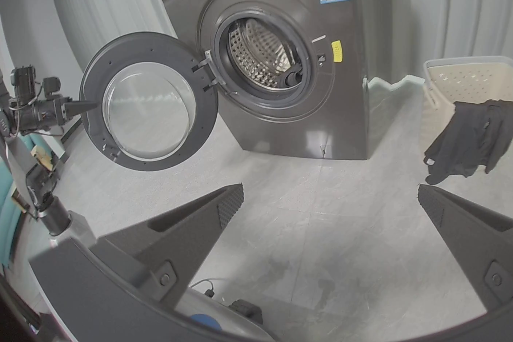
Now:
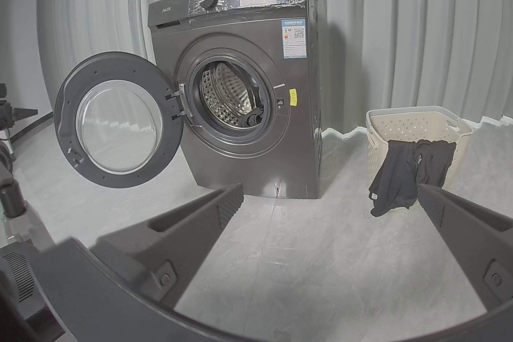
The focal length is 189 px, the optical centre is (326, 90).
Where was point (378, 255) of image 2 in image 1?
[429, 224]
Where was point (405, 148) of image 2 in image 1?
[473, 112]
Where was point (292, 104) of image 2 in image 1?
[336, 60]
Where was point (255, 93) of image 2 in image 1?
[291, 47]
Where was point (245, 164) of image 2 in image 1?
[289, 128]
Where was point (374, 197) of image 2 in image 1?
[430, 162]
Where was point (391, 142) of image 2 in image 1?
[457, 104]
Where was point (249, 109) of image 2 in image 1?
[287, 65]
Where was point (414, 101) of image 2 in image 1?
[471, 48]
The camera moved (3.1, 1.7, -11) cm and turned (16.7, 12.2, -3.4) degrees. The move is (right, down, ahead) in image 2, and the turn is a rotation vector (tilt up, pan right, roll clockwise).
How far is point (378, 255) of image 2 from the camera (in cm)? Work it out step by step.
In image 1: (429, 224)
Lens distortion: too large to triangulate
Depth by eye: about 50.2 cm
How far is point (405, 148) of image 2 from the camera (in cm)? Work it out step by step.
In image 1: (473, 112)
Lens distortion: too large to triangulate
Depth by eye: about 53.5 cm
